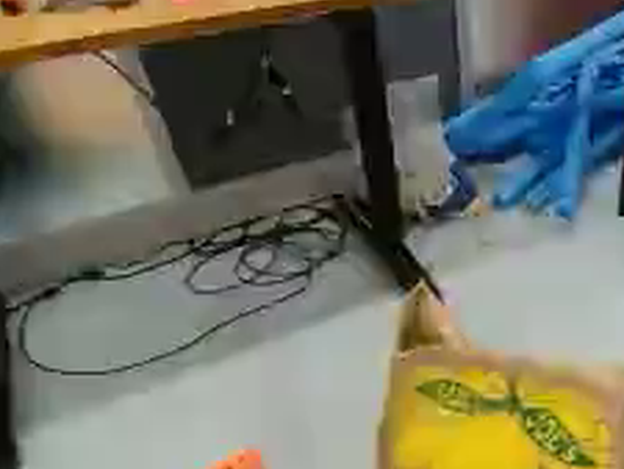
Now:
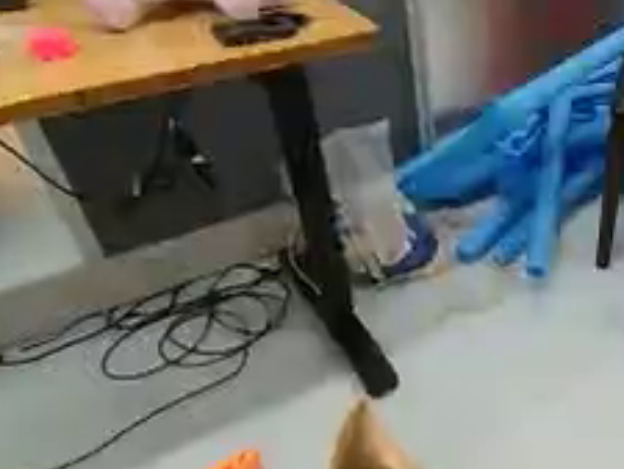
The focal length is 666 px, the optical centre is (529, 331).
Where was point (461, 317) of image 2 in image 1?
[497, 252]
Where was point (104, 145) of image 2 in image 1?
[194, 90]
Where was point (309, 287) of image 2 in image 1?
[362, 223]
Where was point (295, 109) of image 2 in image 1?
[363, 59]
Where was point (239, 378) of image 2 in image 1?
[303, 296]
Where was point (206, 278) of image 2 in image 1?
[273, 215]
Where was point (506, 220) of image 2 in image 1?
[536, 173]
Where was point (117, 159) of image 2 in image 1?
[205, 103]
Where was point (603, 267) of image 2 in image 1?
out of view
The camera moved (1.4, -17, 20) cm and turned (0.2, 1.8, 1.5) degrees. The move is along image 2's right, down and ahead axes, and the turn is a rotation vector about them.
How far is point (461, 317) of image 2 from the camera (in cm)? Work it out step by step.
Match in image 1: (497, 252)
Lens distortion: small
Without the rotation = (497, 252) rotated by (-0.2, -1.8, -1.5) degrees = (474, 255)
Shift in y = 255 - 317 = -62 px
Pixels from centre = 255 - 331 = -76 px
Depth = (focal length · move down - pixels from centre · move ahead) / shift = (666 · (-17) - (-76) · 20) / (-62) = (-11322 - (-1520)) / (-62) = -9802 / (-62) = 158.1 cm
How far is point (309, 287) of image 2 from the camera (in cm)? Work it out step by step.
Match in image 1: (362, 223)
Lens distortion: small
Without the rotation = (362, 223) rotated by (-0.2, -1.8, -1.5) degrees = (337, 229)
Shift in y = 229 - 287 = -58 px
Pixels from centre = 229 - 331 = -102 px
Depth = (focal length · move down - pixels from centre · move ahead) / shift = (666 · (-17) - (-102) · 20) / (-58) = (-11322 - (-2040)) / (-58) = -9282 / (-58) = 160.0 cm
